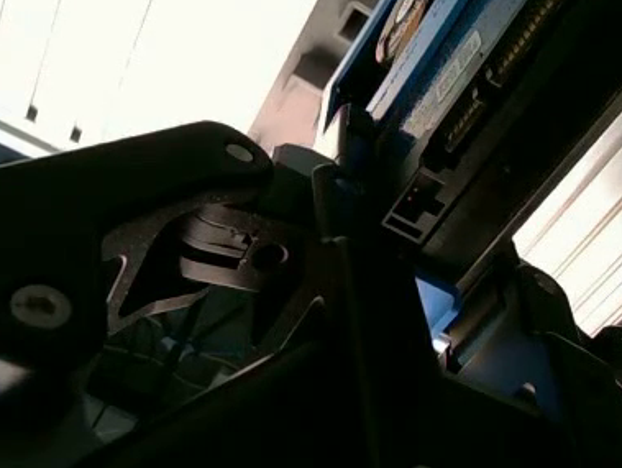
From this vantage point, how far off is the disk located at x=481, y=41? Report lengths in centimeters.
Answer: 11.2
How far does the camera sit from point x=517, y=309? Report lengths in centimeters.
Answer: 11.4
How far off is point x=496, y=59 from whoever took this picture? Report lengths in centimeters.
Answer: 10.8
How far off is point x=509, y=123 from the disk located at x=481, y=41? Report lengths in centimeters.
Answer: 1.6
